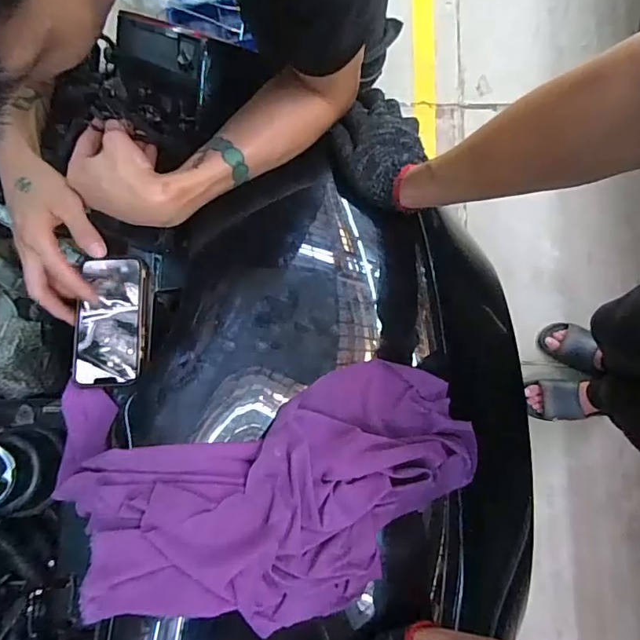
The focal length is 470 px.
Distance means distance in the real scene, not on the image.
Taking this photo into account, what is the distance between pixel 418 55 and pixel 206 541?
5.255 feet

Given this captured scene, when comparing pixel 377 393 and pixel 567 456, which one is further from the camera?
pixel 567 456

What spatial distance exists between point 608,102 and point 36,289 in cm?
56.3

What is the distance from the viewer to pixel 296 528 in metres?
0.42

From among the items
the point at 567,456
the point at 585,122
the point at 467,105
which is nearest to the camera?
the point at 585,122

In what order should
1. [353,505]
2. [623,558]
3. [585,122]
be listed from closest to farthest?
1. [585,122]
2. [353,505]
3. [623,558]

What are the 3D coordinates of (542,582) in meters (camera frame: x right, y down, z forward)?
(0.562, 0.662, 1.158)

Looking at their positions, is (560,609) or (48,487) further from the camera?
(560,609)

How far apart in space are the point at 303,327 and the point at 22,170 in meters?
0.33

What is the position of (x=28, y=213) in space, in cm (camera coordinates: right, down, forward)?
(-30.1, -11.0, 49.8)

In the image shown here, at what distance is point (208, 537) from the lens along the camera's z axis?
0.39m

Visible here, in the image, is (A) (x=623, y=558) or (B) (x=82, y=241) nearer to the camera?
(B) (x=82, y=241)

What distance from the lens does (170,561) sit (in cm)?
38.0

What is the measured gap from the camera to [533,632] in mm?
1168

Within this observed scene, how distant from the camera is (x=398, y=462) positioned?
0.45 m

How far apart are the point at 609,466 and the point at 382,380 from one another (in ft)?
3.73

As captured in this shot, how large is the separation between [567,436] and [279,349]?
118.8 centimetres

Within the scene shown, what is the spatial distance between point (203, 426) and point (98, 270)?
0.24 metres

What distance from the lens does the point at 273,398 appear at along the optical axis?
1.526 feet

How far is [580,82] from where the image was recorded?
0.31 metres

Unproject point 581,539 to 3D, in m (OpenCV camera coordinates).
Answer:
(0.684, 0.575, 1.194)

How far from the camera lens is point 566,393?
123.8 centimetres

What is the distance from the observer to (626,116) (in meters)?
0.30
